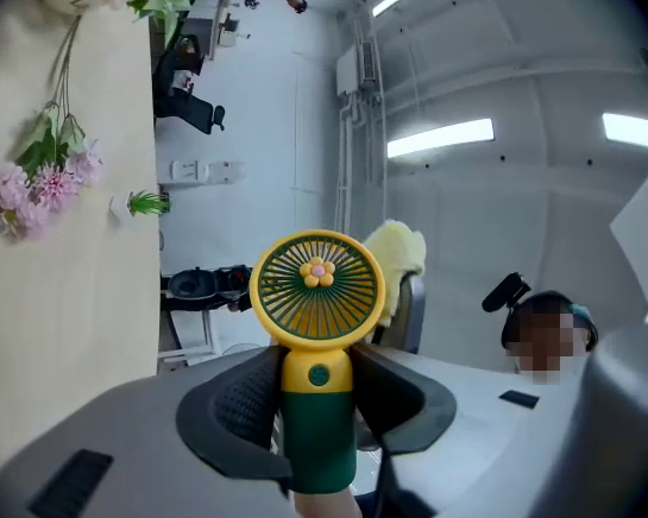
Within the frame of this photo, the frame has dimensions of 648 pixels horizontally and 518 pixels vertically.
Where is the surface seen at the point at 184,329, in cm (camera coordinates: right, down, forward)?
(-217.1, 112.1, 228.0)

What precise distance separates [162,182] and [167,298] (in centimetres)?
143.5

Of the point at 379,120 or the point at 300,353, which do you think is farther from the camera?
the point at 379,120

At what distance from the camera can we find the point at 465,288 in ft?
7.613

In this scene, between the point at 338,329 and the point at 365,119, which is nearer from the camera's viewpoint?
the point at 338,329

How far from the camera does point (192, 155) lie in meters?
1.900

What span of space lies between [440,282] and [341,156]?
104.24 inches

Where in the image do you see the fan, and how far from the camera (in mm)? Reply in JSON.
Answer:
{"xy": [318, 313], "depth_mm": 90}

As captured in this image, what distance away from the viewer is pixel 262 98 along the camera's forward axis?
2.224 m

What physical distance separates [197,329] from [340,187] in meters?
3.314

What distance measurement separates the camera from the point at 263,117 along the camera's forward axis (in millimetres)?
2331

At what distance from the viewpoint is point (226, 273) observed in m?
1.743

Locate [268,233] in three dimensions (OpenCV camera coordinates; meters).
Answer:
(-0.905, -0.418, 2.831)

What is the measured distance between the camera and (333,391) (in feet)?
0.254

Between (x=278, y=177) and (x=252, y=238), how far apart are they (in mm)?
1071

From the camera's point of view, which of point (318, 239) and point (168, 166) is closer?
point (318, 239)

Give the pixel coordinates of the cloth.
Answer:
(398, 257)

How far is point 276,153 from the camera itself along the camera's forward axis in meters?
2.604

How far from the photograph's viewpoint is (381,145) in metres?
2.871
